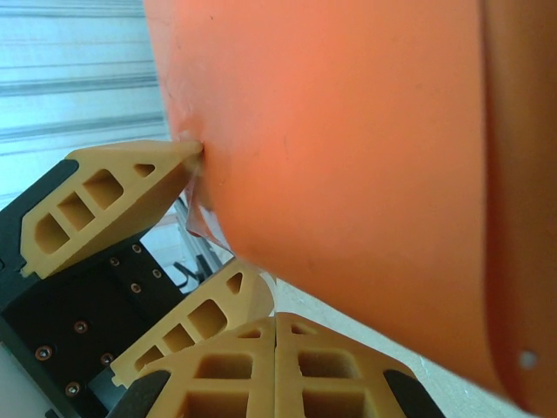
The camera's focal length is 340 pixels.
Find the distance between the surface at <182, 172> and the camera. About 0.113 metres.
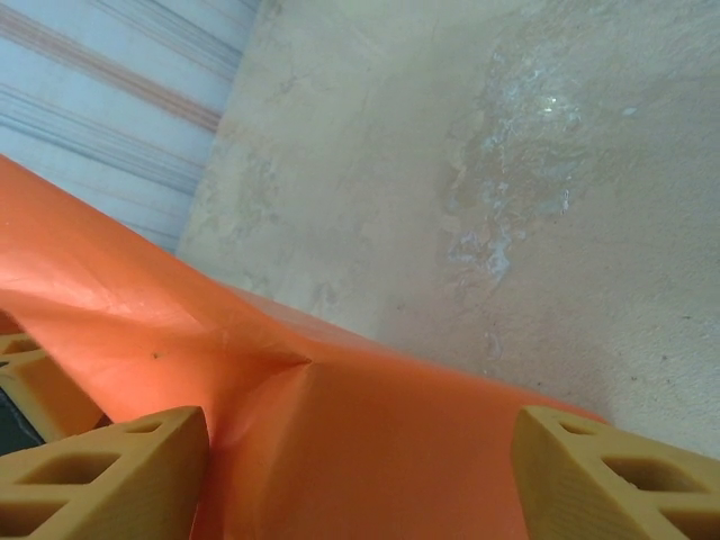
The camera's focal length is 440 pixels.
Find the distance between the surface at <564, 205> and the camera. About 0.210 metres.
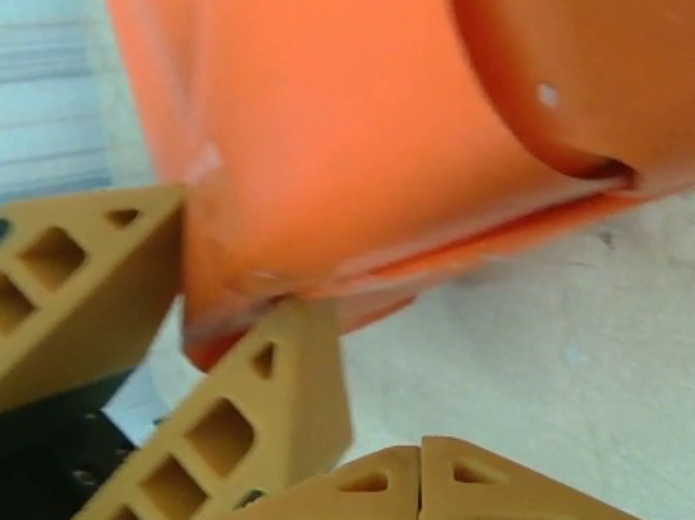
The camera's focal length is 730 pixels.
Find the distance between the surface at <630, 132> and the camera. About 0.061 metres.
